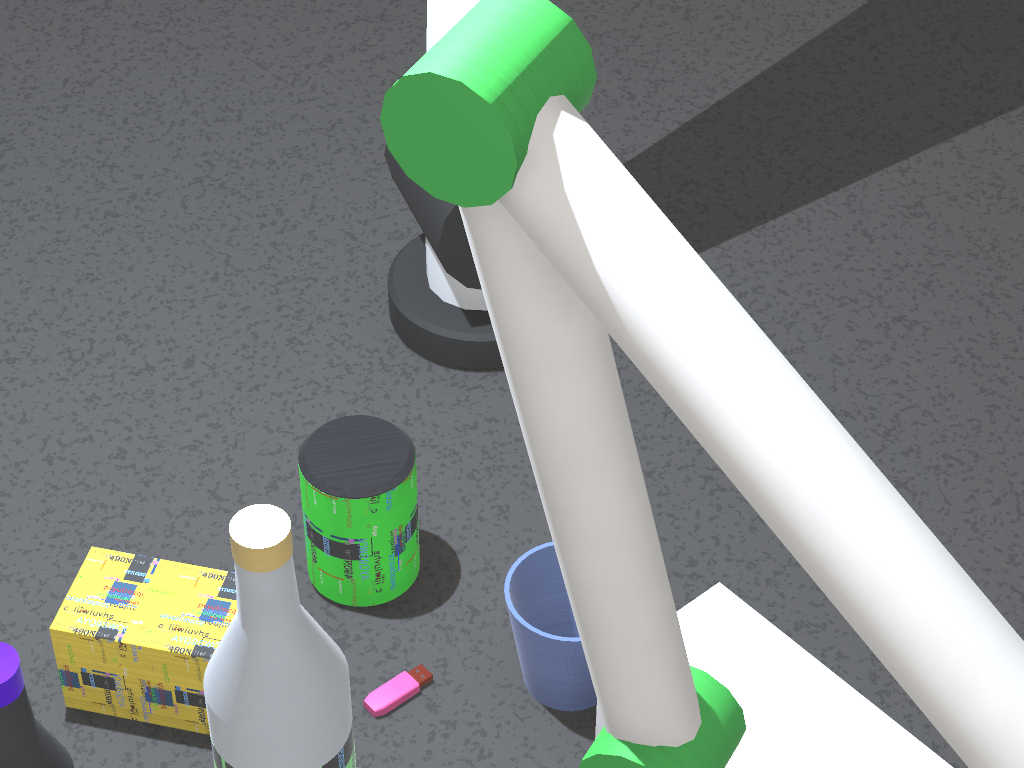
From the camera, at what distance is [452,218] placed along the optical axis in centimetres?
149.1

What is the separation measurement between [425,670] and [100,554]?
0.706 feet

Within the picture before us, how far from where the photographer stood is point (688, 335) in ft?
2.776

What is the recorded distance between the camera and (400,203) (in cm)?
173.4

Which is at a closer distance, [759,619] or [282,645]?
[282,645]

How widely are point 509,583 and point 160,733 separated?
0.773 feet

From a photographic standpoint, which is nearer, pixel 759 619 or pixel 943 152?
pixel 759 619

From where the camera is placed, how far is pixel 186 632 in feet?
4.285

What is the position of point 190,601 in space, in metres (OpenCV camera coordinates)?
(-0.195, 0.132, 1.324)

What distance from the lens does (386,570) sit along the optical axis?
139.8 centimetres

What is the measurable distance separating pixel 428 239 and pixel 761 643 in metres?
0.406

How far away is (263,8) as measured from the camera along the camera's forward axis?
1938mm

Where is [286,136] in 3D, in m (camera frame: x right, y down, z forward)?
(-0.186, -0.204, 1.799)

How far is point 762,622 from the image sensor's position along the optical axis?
1.317 meters

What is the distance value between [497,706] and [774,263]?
19.00 inches

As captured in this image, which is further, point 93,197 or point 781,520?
point 93,197

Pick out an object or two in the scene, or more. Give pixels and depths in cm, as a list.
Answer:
- can [360,510]: 135.4 cm
- plug [397,690]: 136.0 cm

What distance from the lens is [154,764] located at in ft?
4.356
